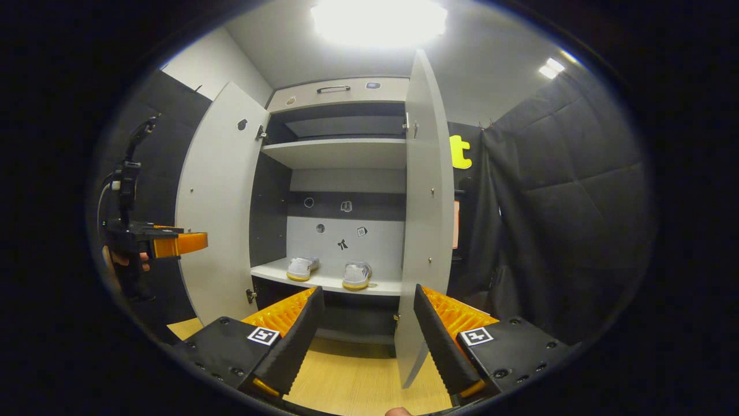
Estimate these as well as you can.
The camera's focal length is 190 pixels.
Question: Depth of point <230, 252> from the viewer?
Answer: About 0.385 m.

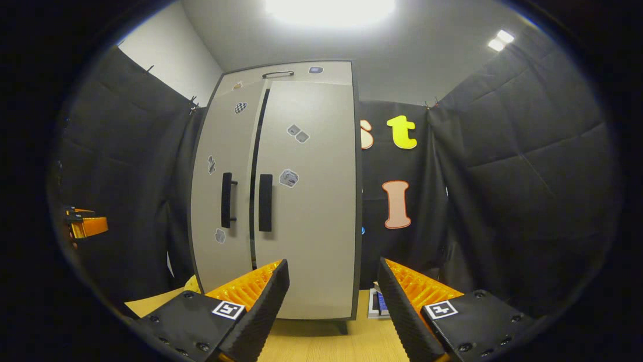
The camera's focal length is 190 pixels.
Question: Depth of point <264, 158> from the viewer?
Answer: About 0.383 m.

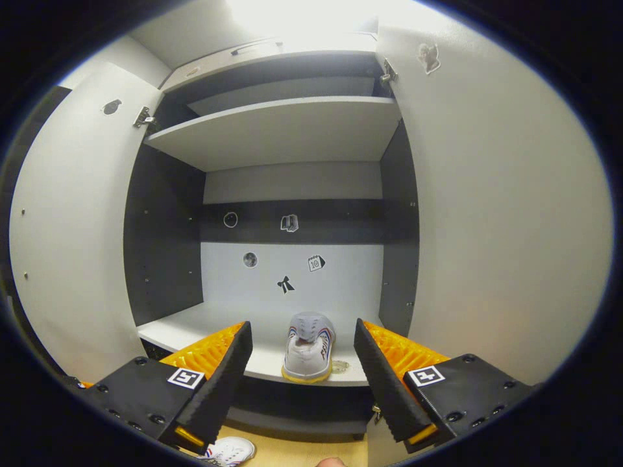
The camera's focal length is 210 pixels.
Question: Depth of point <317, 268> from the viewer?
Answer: About 0.492 m.

